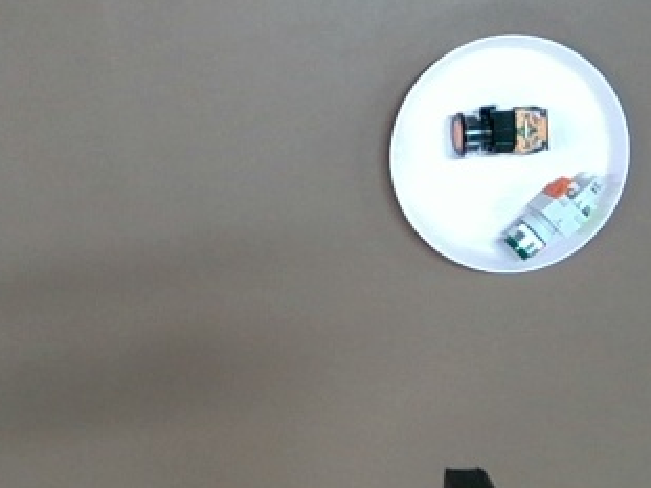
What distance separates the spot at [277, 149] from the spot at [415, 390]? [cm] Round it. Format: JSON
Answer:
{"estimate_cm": 23}
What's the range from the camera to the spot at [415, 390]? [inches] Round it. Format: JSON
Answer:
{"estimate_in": 27}
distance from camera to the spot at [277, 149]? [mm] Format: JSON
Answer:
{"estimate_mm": 643}
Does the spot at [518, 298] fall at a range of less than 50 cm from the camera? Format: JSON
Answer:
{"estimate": false}
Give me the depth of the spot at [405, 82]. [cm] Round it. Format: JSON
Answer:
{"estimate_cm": 64}
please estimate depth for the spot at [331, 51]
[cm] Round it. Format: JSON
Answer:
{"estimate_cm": 63}
